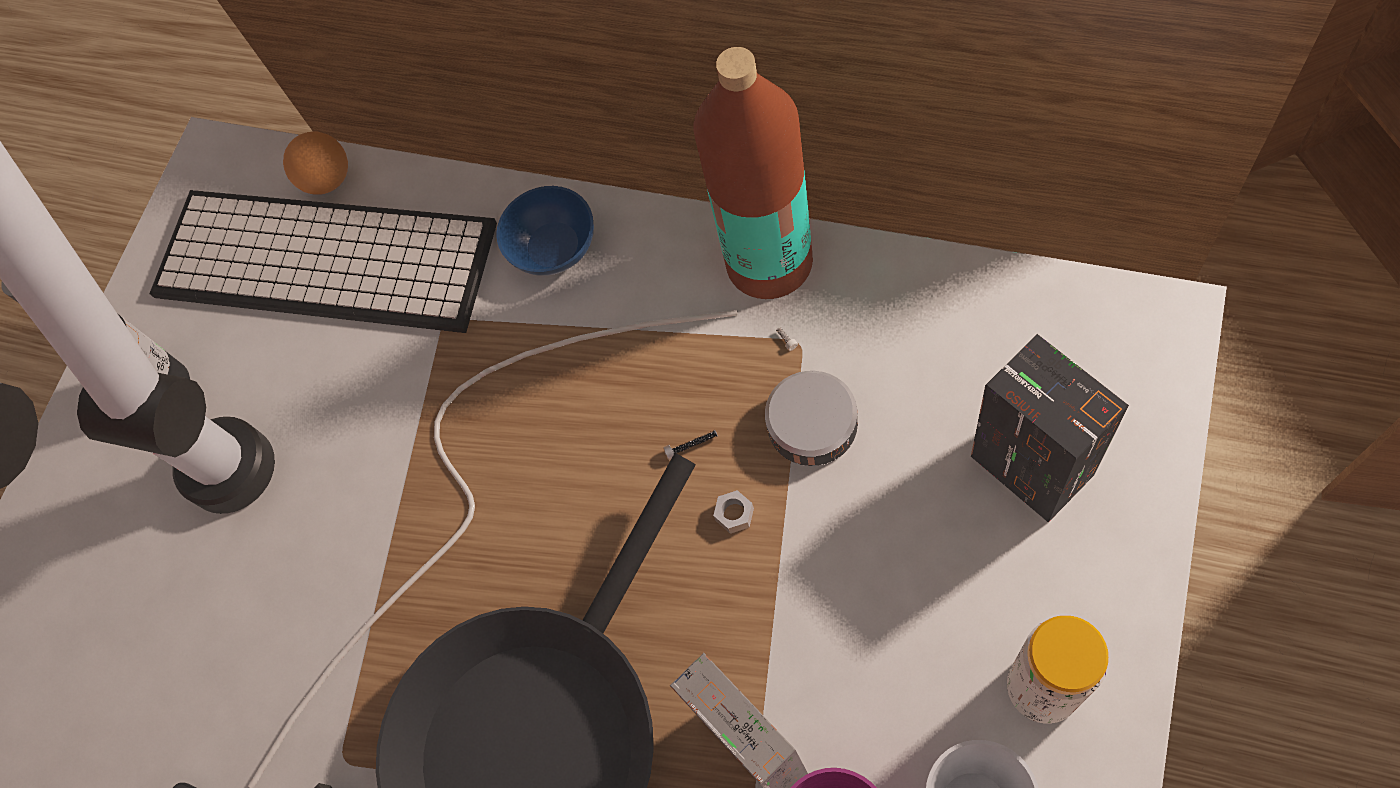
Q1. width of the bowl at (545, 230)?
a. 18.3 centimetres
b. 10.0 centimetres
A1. b.

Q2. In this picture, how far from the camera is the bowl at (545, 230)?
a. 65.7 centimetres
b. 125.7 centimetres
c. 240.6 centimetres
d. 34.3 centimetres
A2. b.

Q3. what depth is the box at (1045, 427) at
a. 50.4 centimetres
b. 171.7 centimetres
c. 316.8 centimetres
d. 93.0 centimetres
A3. d.

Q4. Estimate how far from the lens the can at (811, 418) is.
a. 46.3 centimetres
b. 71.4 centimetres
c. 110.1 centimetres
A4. c.

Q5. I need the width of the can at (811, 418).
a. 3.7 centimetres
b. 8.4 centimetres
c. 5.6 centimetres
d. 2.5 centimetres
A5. b.

